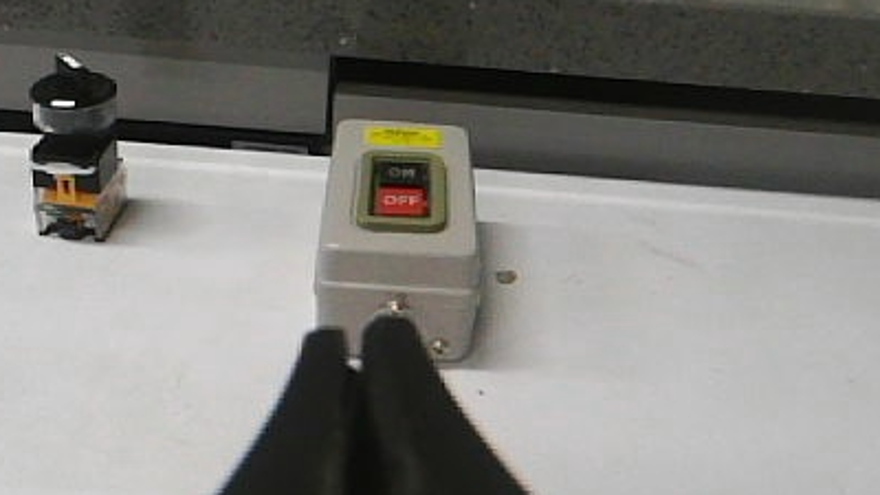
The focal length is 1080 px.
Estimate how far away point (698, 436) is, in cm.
37.1
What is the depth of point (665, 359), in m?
0.407
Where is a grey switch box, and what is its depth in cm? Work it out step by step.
Position in the image: (397, 245)
Edges: (321, 232), (476, 245)
Size in the image = sqrt((476 - 321)^2 + (245 - 232)^2) = 156 px
True size: about 5.5 cm
Depth = focal length * true size / size in the image = 1080 * 5.5 / 156 = 38.1 cm
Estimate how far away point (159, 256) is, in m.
0.451
